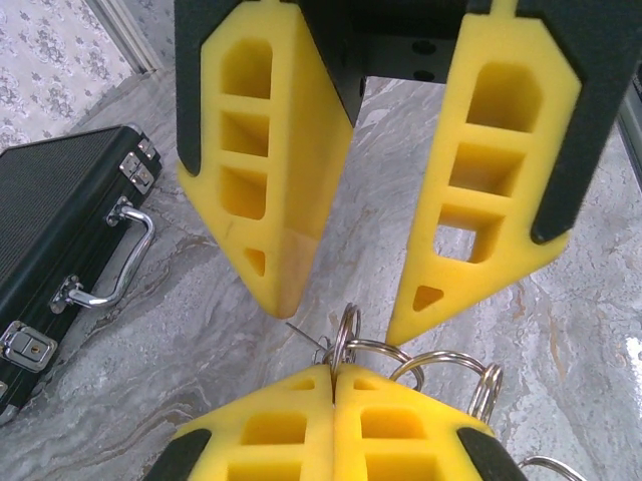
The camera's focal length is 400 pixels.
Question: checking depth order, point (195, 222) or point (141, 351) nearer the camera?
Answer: Out of point (195, 222) and point (141, 351), closest to the camera is point (141, 351).

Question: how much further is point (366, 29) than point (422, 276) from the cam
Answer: The additional distance from the camera to point (366, 29), beyond point (422, 276), is 0.031 m.

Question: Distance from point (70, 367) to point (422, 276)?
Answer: The vector from point (422, 276) to point (70, 367) has a length of 0.340 m.

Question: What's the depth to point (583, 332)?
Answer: By my estimate, point (583, 332) is 0.218 m from the camera.

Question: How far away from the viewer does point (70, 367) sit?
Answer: In camera coordinates, point (70, 367) has a depth of 0.313 m.

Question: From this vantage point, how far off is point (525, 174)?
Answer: The estimated depth of point (525, 174) from the camera is 0.065 m.

